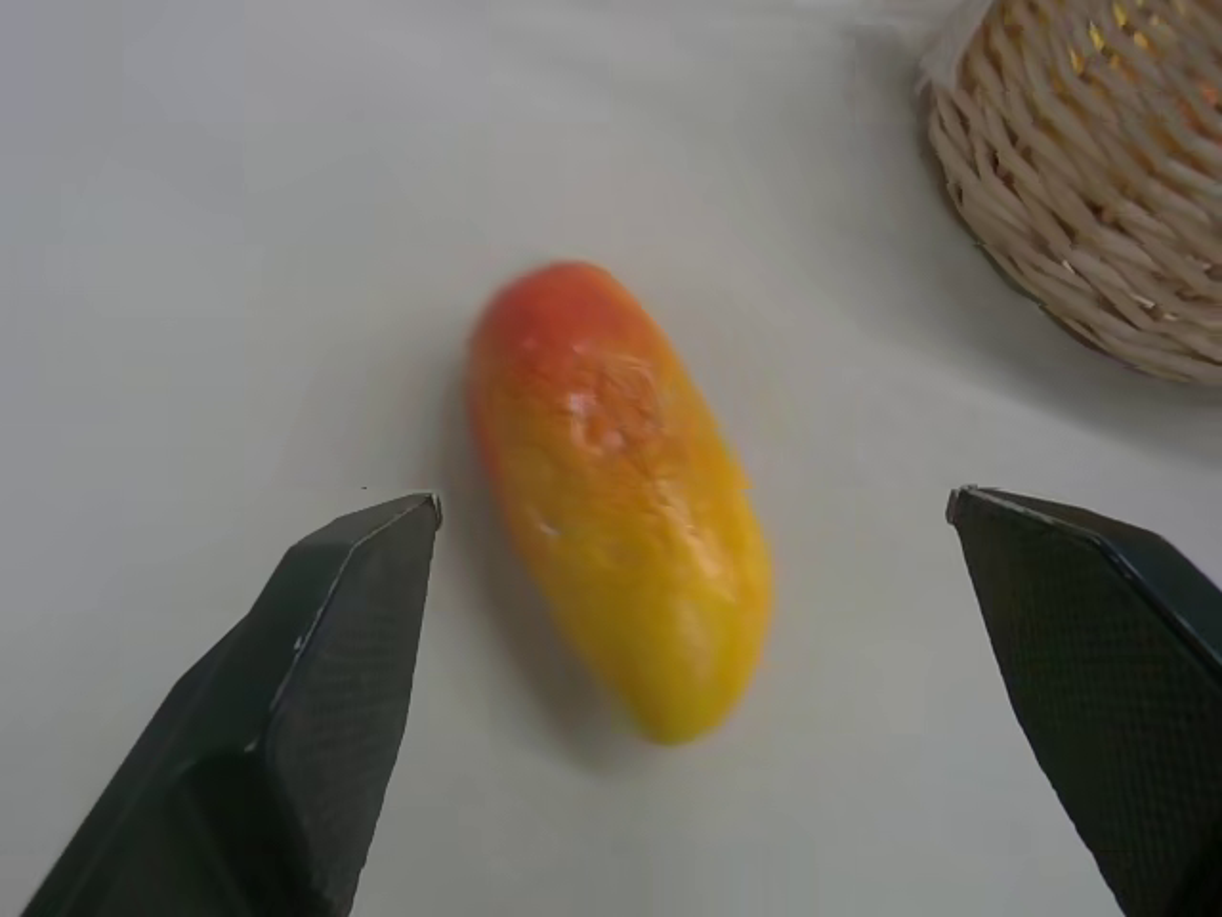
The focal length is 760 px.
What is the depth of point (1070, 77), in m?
0.237
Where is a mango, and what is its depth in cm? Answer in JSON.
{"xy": [617, 478], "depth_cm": 16.3}
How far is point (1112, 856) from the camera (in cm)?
6.9
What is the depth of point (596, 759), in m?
0.180
